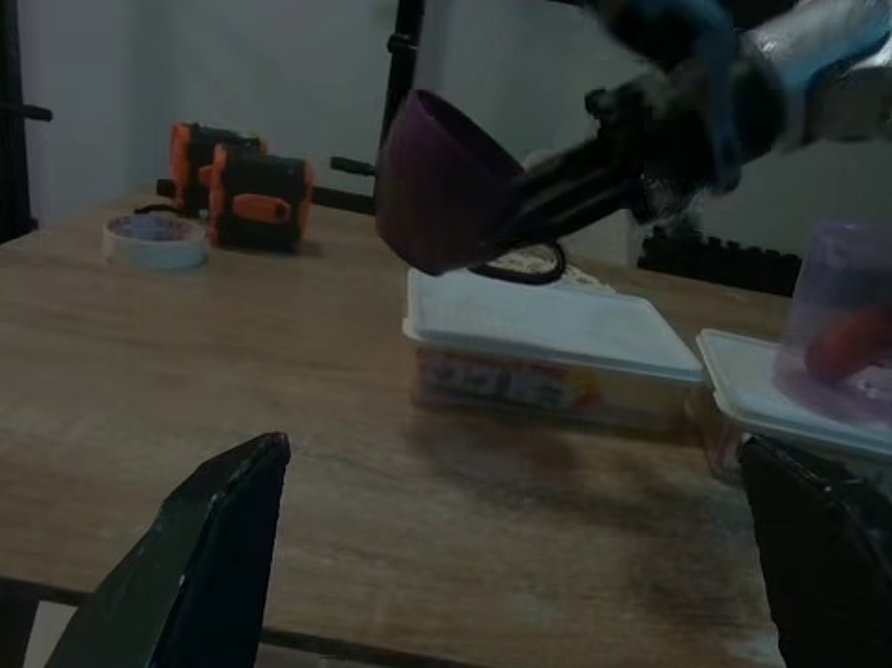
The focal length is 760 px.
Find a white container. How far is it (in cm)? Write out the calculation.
Location: (570, 351)
Edge pixels: (406, 332), (702, 370)
Apparent span = sqrt((702 - 406)^2 + (370 - 332)^2) = 298 px
True span ≈ 18.6 cm
Depth = focal length * true span / apparent span = 760 * 18.6 / 298 = 47.4 cm
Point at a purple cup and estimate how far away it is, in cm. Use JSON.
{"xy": [446, 178], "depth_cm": 35.7}
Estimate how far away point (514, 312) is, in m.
0.50
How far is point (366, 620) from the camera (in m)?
0.30
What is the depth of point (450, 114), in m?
0.41
